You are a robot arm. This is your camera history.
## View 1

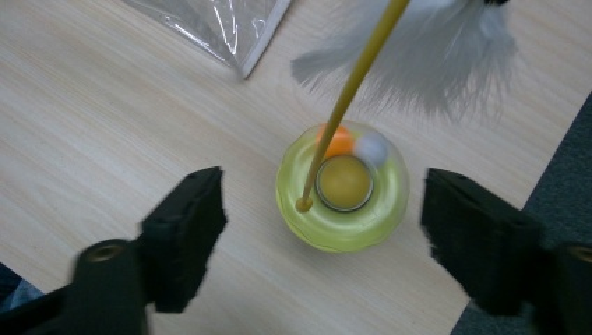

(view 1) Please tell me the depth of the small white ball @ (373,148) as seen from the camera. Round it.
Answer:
19 cm
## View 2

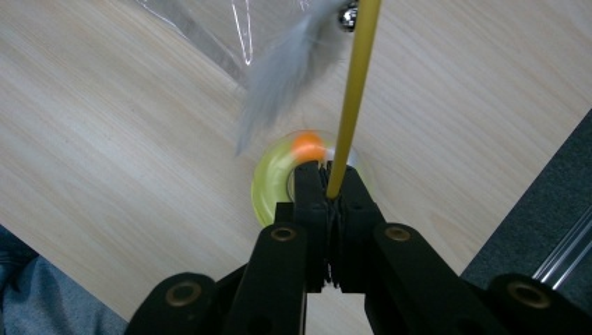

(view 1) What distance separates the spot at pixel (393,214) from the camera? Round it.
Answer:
19 cm
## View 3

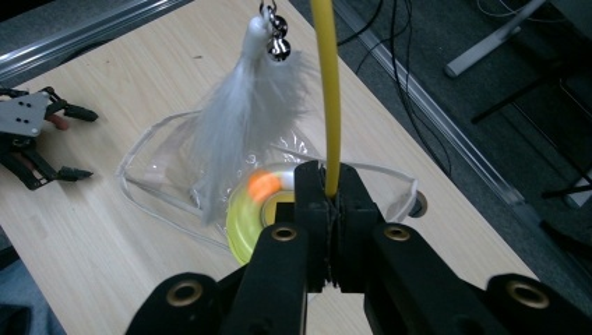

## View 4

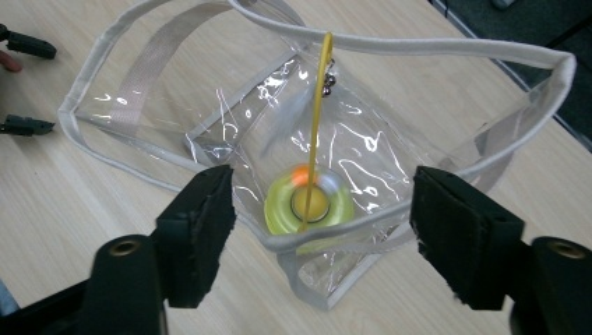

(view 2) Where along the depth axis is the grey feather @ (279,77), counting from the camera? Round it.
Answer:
27 cm
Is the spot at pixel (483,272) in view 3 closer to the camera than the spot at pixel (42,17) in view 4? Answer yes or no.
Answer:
no
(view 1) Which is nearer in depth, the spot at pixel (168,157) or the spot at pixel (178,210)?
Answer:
the spot at pixel (178,210)
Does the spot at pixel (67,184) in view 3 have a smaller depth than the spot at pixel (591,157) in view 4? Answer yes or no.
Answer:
no
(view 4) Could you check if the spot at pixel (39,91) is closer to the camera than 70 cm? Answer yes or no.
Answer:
yes
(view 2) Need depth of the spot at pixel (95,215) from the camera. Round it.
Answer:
28 cm
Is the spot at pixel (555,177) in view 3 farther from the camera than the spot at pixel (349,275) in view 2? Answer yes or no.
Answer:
yes
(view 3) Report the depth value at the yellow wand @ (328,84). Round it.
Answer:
7 cm
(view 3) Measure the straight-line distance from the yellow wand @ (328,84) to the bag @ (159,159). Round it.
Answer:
38 cm
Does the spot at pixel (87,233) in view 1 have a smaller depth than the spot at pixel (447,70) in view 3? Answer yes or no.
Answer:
yes
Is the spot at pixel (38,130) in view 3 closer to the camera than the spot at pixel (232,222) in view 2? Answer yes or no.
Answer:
no
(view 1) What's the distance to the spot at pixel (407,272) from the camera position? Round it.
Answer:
24 cm
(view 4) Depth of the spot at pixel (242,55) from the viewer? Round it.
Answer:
38 cm
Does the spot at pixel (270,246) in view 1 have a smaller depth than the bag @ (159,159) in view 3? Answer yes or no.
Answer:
yes
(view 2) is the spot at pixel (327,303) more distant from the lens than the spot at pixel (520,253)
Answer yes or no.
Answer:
no
